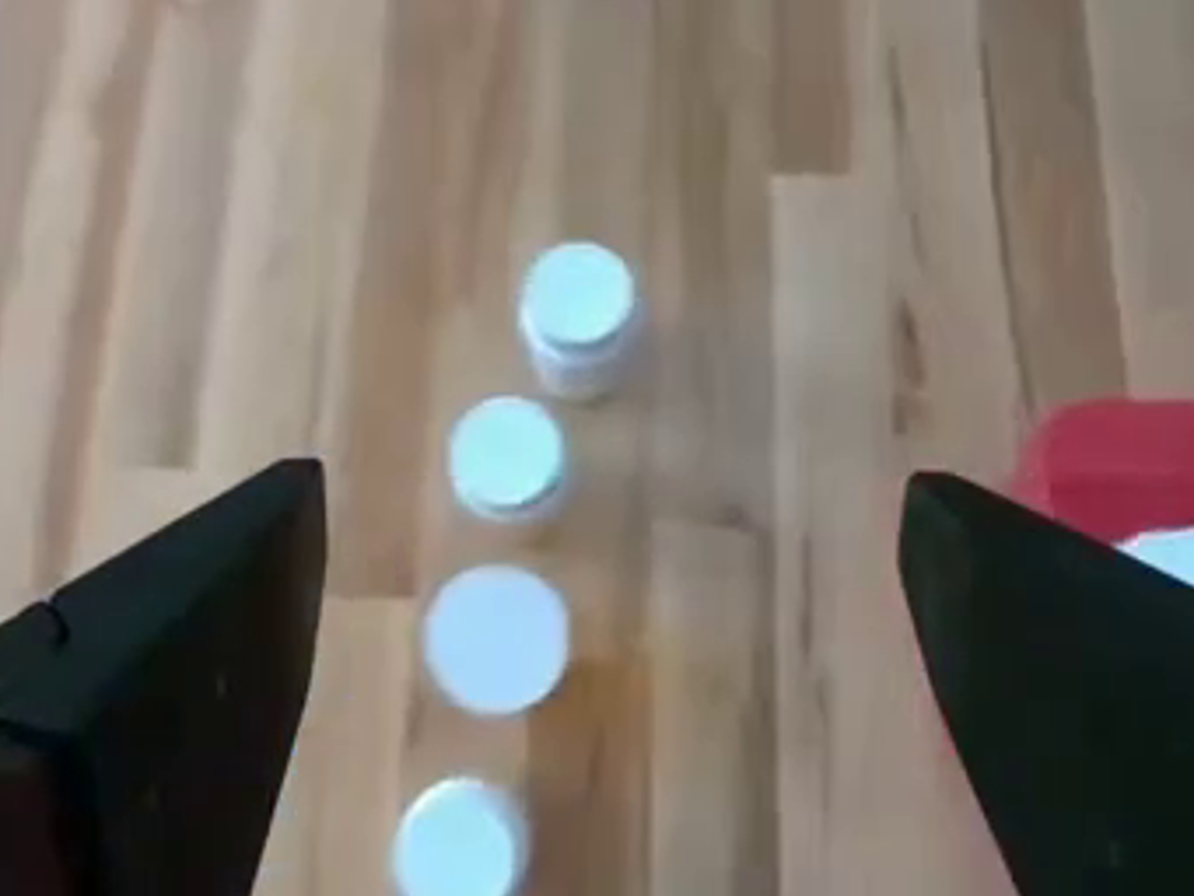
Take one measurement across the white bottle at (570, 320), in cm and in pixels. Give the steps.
True size ≈ 4.1 cm
Edges: (519, 320), (642, 320)
Size in the image = 642 - 519 = 123 px
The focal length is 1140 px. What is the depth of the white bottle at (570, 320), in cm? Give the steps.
Depth = focal length · true size / size in the image = 1140 · 4.1 / 123 = 38.0 cm
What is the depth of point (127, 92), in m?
0.498
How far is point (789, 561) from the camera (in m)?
0.416
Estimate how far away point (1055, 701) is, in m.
0.082
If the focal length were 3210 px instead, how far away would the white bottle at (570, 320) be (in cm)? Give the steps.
Depth = focal length · true size / size in the image = 3210 · 4.1 / 123 = 107.0 cm
